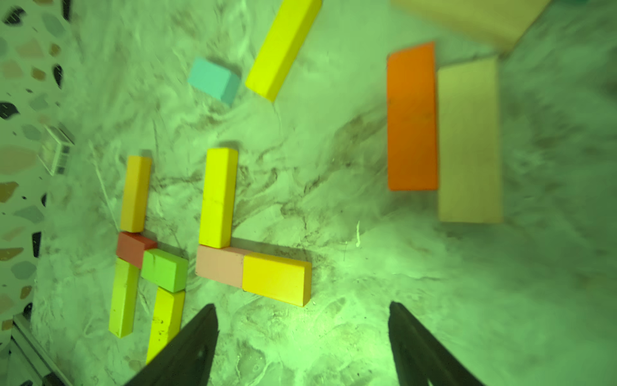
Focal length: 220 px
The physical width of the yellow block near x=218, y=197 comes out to 3.2 centimeters.
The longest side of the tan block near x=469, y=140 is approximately 8.9 centimeters.
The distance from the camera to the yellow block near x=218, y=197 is 20.9 centimeters.
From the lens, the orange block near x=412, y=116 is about 14.1 centimeters away.
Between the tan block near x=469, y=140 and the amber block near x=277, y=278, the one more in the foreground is the tan block.
